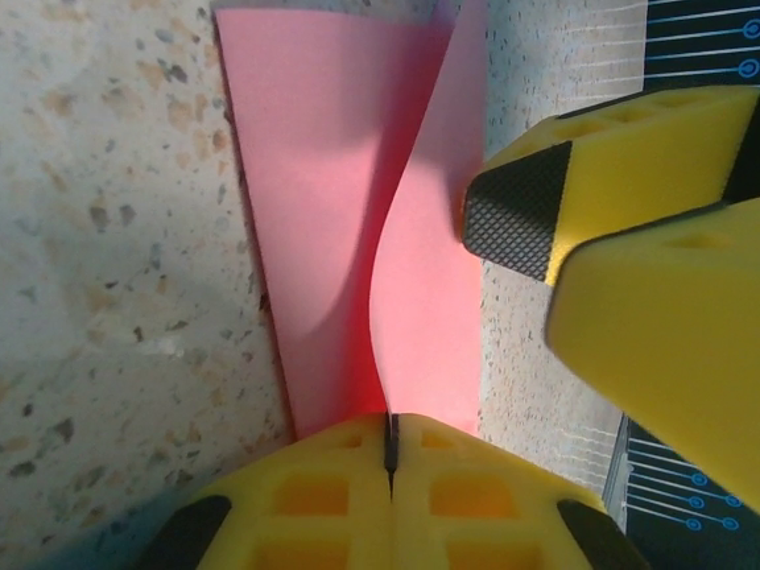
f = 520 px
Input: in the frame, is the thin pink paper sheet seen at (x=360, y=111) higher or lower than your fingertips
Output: higher
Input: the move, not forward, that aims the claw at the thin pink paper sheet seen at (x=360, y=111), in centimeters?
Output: left 0.6 / up 5.4
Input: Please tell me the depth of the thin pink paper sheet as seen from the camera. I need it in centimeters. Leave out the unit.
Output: 9.0
